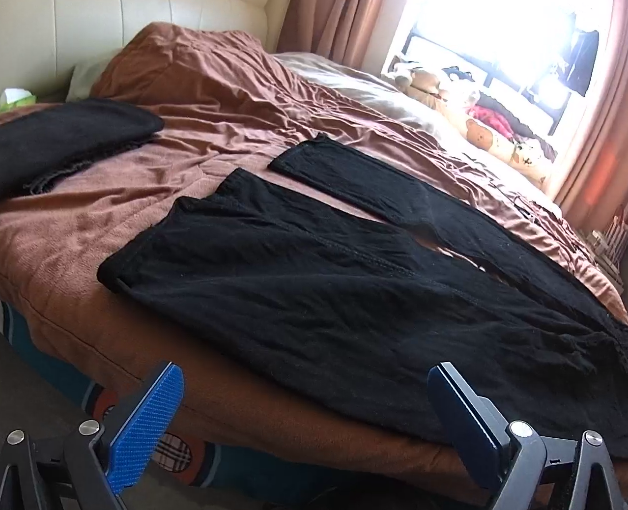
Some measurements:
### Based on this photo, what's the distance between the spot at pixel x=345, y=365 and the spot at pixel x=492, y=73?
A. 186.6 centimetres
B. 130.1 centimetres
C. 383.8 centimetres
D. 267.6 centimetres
D.

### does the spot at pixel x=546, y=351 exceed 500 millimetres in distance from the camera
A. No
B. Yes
A.

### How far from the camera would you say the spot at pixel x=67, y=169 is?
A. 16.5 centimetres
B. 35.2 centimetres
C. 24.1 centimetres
C.

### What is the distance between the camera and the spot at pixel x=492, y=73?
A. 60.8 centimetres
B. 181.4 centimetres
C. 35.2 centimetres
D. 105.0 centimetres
B.

